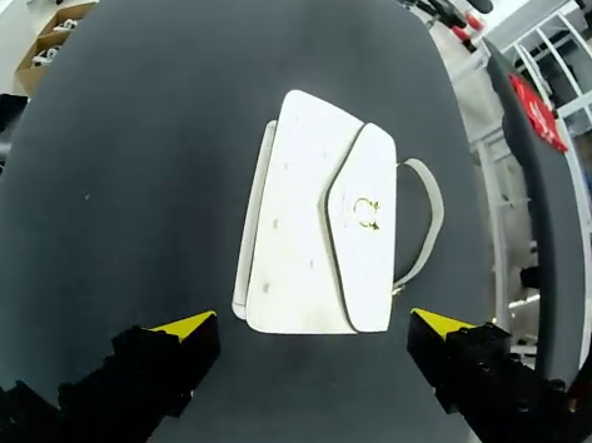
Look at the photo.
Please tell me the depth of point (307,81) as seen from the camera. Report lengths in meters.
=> 0.302 m
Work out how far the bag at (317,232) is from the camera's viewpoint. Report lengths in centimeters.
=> 19.6 cm
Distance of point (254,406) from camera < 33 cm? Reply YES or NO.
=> YES
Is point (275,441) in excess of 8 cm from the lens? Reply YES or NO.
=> YES
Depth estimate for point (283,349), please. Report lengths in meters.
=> 0.223 m
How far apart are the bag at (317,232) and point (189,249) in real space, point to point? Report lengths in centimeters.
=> 11.1 cm
